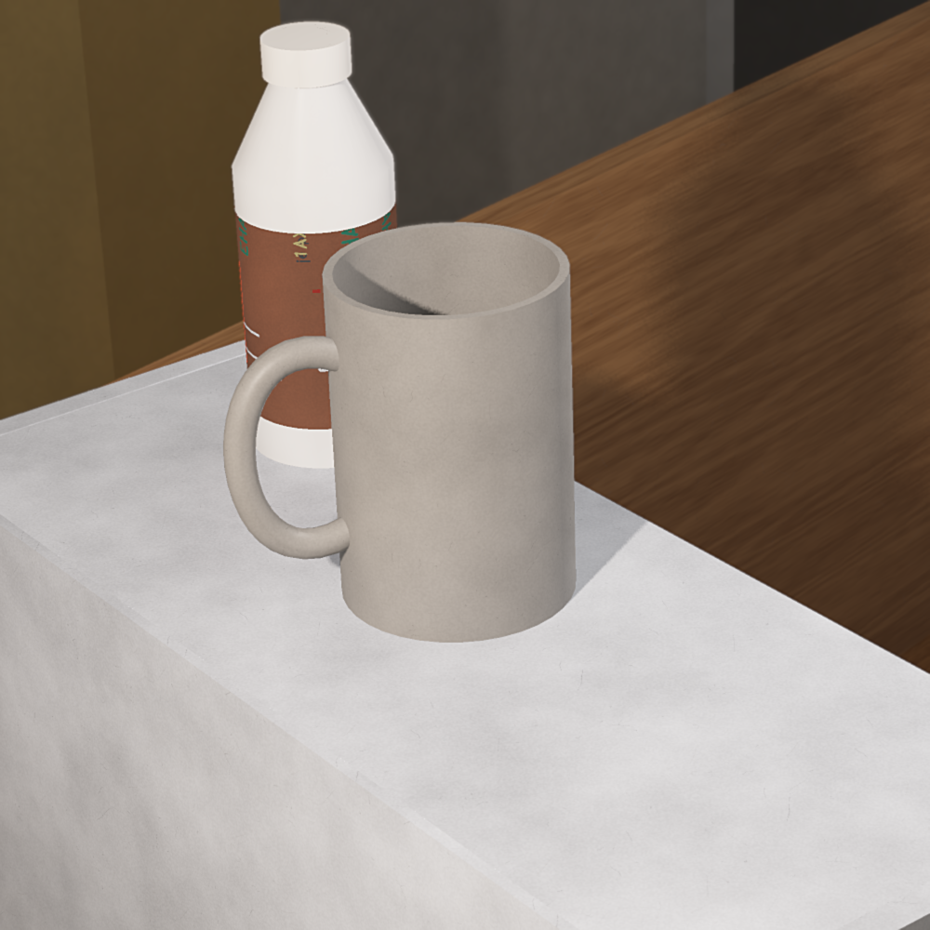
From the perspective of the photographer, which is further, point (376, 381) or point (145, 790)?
point (145, 790)

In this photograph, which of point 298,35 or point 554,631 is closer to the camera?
point 554,631

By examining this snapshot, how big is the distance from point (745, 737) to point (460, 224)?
190 mm

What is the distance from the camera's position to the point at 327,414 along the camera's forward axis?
1.022 meters

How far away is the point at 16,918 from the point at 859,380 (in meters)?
0.927

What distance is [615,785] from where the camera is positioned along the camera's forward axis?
84.5 centimetres

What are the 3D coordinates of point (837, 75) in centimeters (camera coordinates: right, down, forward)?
(22.4, -23.4, 177.6)

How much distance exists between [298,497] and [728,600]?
162 mm

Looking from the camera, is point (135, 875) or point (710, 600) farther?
point (135, 875)

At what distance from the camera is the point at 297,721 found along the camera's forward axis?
88.2cm

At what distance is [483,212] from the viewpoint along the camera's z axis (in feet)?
5.178

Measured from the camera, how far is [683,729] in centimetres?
87.0

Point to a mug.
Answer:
[434, 431]

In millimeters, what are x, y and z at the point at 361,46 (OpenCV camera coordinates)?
(-167, -674, 4755)

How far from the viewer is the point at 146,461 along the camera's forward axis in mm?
1041

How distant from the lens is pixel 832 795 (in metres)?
0.836

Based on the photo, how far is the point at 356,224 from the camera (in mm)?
995

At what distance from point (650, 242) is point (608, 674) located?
801 mm
